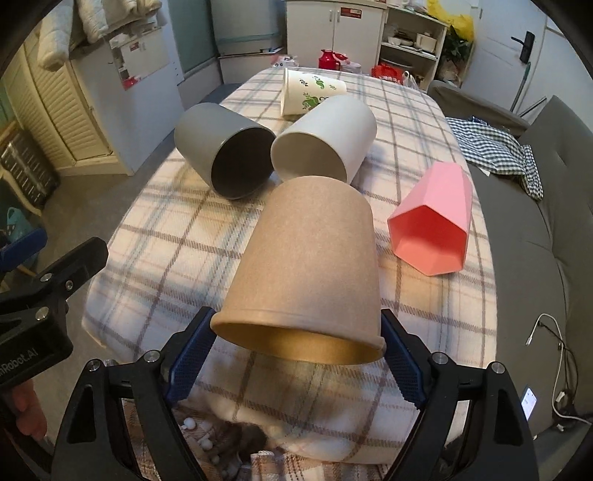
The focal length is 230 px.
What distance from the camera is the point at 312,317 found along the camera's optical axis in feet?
0.228

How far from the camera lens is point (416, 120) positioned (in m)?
0.293

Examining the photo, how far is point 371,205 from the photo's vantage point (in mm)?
202

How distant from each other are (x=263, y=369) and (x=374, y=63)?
1.933 metres

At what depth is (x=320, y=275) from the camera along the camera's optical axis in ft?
0.269

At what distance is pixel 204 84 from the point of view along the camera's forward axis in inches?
52.06

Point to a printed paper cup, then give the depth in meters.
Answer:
(311, 93), 0.236 meters

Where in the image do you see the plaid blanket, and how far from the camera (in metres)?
(178, 237), 0.186 metres

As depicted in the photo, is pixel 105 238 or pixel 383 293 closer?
pixel 383 293

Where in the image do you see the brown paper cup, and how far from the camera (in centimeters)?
(308, 274), 8.2 centimeters

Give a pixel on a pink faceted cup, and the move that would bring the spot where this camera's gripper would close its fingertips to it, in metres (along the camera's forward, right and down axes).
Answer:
(434,229), offset (0.015, 0.098, -0.050)

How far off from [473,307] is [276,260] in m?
0.181

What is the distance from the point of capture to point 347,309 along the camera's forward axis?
7.7 cm

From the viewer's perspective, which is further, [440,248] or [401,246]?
[401,246]

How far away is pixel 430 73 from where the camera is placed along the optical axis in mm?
1222

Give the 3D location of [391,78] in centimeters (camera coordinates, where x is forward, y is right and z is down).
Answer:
(121.0, 68.2, -122.9)

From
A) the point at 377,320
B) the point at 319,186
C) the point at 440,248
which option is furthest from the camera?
the point at 440,248

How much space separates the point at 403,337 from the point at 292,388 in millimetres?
86

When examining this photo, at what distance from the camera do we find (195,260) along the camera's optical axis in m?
0.175

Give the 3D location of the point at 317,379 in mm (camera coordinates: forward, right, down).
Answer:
(133, 13, 86)
